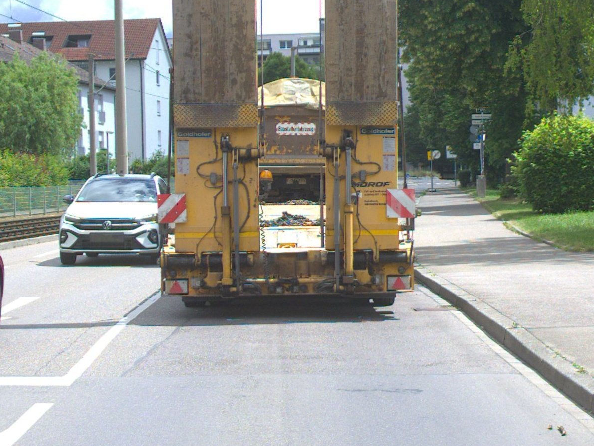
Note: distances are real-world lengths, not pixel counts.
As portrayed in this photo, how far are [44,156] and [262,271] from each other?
62.2 m

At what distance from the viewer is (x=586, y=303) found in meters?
18.1

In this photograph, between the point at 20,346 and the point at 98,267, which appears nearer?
the point at 20,346

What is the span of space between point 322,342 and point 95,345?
81.9 inches

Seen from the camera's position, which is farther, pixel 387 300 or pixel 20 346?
pixel 387 300

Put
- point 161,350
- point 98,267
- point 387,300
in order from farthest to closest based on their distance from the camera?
point 98,267 > point 387,300 > point 161,350

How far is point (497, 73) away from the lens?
6311 cm

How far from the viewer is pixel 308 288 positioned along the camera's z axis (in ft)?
54.5

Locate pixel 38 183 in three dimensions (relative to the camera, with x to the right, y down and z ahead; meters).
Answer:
(-11.30, -1.71, 74.60)

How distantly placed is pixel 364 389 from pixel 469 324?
510 centimetres

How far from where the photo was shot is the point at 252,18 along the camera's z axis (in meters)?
16.3

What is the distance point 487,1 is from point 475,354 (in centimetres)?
4889

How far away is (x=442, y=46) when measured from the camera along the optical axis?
208 feet

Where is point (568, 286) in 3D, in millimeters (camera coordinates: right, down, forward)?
(3335, 772, 20951)

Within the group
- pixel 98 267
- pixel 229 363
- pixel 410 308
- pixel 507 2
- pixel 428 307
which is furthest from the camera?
pixel 507 2

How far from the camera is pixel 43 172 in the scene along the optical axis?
249 feet

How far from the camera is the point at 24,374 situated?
13.4 meters

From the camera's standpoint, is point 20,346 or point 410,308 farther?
point 410,308

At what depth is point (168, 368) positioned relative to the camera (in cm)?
1393

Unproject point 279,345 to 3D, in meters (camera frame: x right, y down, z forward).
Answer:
(-0.16, 1.10, 15.43)

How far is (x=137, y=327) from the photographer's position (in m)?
17.1

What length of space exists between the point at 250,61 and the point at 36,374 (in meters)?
4.31

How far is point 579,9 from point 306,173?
694 cm
